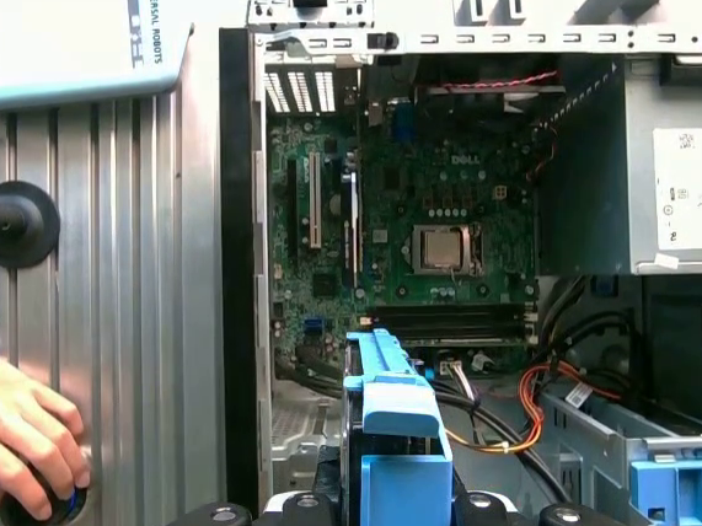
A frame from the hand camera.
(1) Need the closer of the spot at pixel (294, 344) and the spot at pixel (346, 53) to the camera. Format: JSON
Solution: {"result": "spot at pixel (346, 53)"}
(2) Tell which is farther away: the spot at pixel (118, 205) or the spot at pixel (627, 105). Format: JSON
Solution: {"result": "spot at pixel (118, 205)"}
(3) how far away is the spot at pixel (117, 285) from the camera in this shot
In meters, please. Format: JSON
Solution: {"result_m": 0.468}
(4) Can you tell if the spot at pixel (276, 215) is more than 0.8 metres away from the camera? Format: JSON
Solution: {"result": false}
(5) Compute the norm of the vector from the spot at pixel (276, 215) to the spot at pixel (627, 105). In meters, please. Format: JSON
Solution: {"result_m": 0.289}
